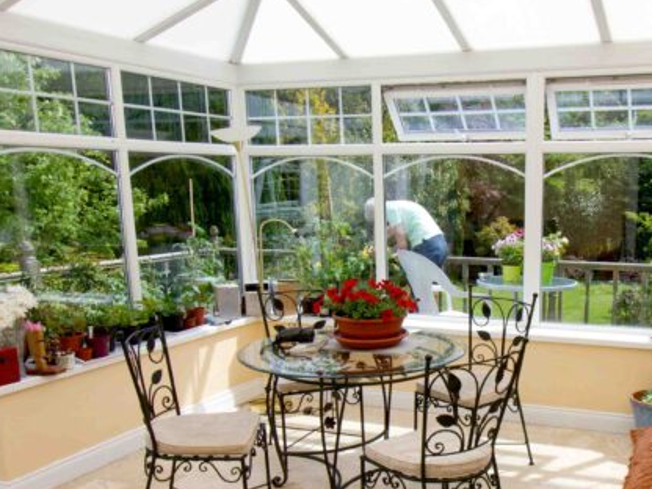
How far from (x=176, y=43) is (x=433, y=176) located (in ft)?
6.03

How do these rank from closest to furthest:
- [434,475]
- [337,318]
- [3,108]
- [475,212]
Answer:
[434,475]
[337,318]
[3,108]
[475,212]

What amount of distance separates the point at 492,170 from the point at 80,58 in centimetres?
252

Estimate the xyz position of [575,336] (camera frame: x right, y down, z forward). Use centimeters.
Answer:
(163, 59, 441)

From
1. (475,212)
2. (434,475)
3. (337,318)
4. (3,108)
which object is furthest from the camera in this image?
(475,212)

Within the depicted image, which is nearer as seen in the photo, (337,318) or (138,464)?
(337,318)

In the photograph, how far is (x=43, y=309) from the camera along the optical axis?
165 inches

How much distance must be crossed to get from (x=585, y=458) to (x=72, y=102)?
3565mm

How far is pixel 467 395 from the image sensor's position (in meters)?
3.88

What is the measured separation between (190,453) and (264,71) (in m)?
3.12

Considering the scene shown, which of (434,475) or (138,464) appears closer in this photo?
(434,475)

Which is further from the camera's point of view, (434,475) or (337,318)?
(337,318)

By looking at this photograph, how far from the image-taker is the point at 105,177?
184 inches

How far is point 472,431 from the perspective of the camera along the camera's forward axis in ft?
9.72

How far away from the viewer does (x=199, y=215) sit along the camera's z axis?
5.31m

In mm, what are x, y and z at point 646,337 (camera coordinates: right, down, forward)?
(2048, 589, 4261)

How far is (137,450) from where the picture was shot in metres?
4.47

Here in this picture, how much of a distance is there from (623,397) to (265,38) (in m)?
3.33

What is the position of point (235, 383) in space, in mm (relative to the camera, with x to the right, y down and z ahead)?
(-618, 1020, 5312)

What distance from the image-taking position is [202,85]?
539 cm

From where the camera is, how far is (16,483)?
383 cm

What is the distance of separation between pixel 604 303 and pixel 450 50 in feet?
6.27

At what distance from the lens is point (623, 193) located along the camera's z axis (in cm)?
435
